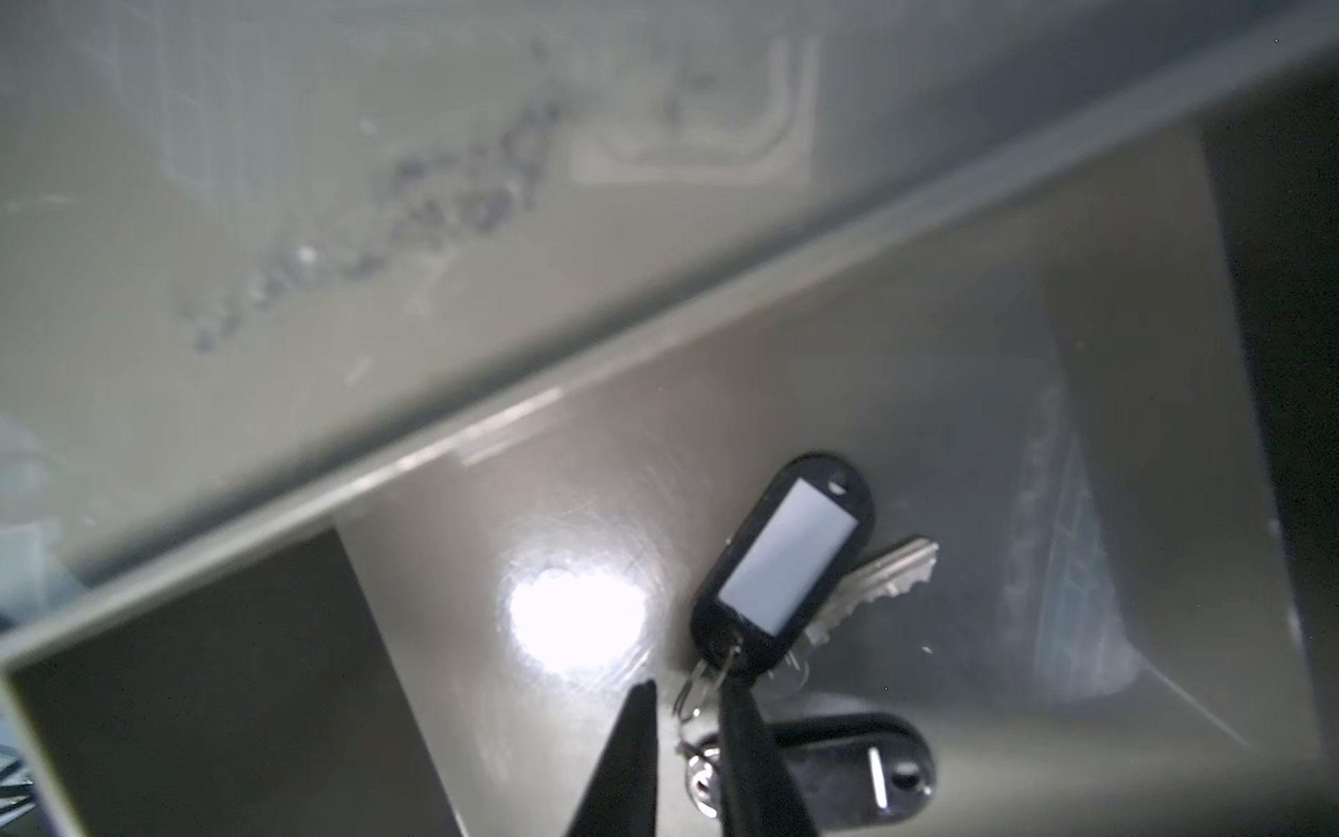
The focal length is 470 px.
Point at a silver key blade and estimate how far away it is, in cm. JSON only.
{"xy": [899, 568], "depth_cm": 10.2}
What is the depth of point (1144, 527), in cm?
9.6
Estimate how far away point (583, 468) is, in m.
0.110
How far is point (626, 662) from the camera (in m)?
0.113
